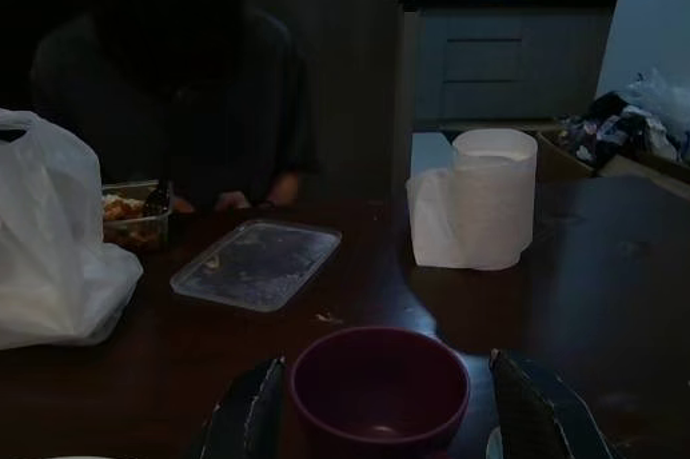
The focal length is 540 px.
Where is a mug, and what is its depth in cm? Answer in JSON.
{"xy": [381, 392], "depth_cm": 32.5}
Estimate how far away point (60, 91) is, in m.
0.807
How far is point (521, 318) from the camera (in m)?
0.450
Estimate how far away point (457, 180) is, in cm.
49.3
